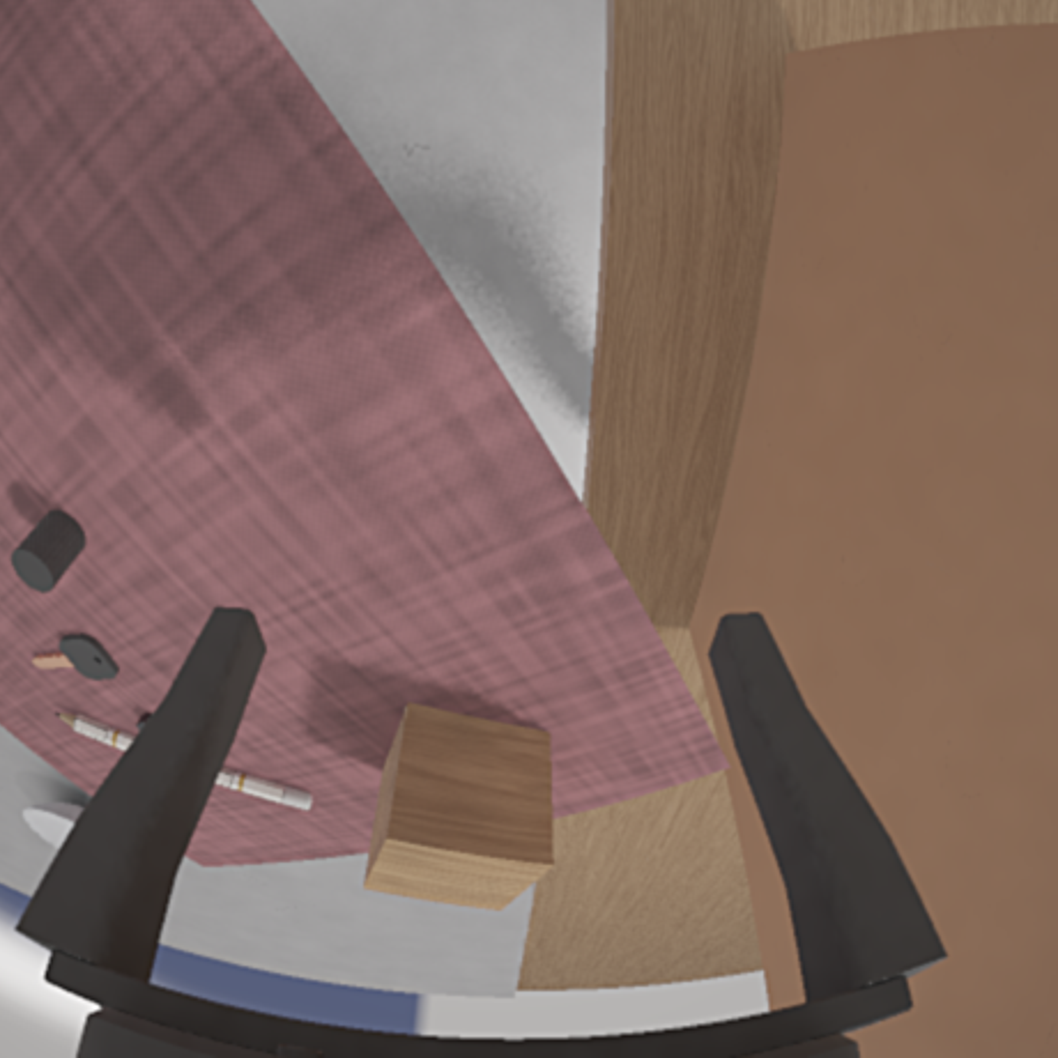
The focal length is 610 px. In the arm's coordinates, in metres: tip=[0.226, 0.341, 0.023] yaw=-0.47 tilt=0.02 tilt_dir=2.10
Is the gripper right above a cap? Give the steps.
Cap: at (49, 550)
Spot straight below the gripper: (493, 494)
Error right in the image ≈ -0.144 m
Error up in the image ≈ -0.013 m
Image right, in the arm's axes = (cos(yaw), sin(yaw)) = (cos(-0.47), sin(-0.47)) = (0.892, -0.453)
Image up, in the arm's axes = (-sin(yaw), cos(yaw)) = (0.453, 0.892)
Move = error right × image right + error up × image up = -0.144 × (0.892, -0.453) + (-0.013) × (0.453, 0.892) = (-0.134, 0.054) m
Goal = tip + move = (0.226, 0.341) + (-0.134, 0.054) = (0.092, 0.395) m
Distance to move = √((-0.134)² + 0.054²) = 0.144 m
Lined up (within 0.02 m)? 0.144 ≥ 0.02, so no
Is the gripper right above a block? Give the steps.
Block: at (463, 810)
Spot straight below the gripper: (493, 494)
Error right in the image ≈ -0.009 m
Error up in the image ≈ -0.101 m
Image right, in the arm's axes = (cos(yaw), sin(yaw)) = (cos(-0.47), sin(-0.47)) = (0.892, -0.453)
Image up, in the arm's axes = (-sin(yaw), cos(yaw)) = (0.453, 0.892)
Move = error right × image right + error up × image up = -0.009 × (0.892, -0.453) + (-0.101) × (0.453, 0.892) = (-0.054, -0.086) m
Goal = tip + move = (0.226, 0.341) + (-0.054, -0.086) = (0.172, 0.255) m
Distance to move = √((-0.054)² + (-0.086)²) = 0.102 m
Lined up (within 0.02 m)? 0.102 ≥ 0.02, so no
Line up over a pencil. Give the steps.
Pencil: at (228, 776)
Spot straight below the gripper: (493, 494)
Error right in the image ≈ -0.128 m
Error up in the image ≈ -0.161 m
Image right, in the arm's axes = (cos(yaw), sin(yaw)) = (cos(-0.47), sin(-0.47)) = (0.892, -0.453)
Image up, in the arm's axes = (-sin(yaw), cos(yaw)) = (0.453, 0.892)
Move = error right × image right + error up × image up = -0.128 × (0.892, -0.453) + (-0.161) × (0.453, 0.892) = (-0.187, -0.086) m
Goal = tip + move = (0.226, 0.341) + (-0.187, -0.086) = (0.039, 0.255) m
Distance to move = √((-0.187)² + (-0.086)²) = 0.206 m
Lined up to begin with (within 0.02 m)? 0.206 ≥ 0.02, so no
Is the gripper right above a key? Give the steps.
Key: at (81, 656)
Spot straight below the gripper: (493, 494)
Error right in the image ≈ -0.175 m
Error up in the image ≈ -0.083 m
Image right, in the arm's axes = (cos(yaw), sin(yaw)) = (cos(-0.47), sin(-0.47)) = (0.892, -0.453)
Image up, in the arm's axes = (-sin(yaw), cos(yaw)) = (0.453, 0.892)
Move = error right × image right + error up × image up = -0.175 × (0.892, -0.453) + (-0.083) × (0.453, 0.892) = (-0.194, 0.005) m
Goal = tip + move = (0.226, 0.341) + (-0.194, 0.005) = (0.032, 0.346) m
Distance to move = √((-0.194)² + 0.005²) = 0.194 m
Lined up (within 0.02 m)? 0.194 ≥ 0.02, so no
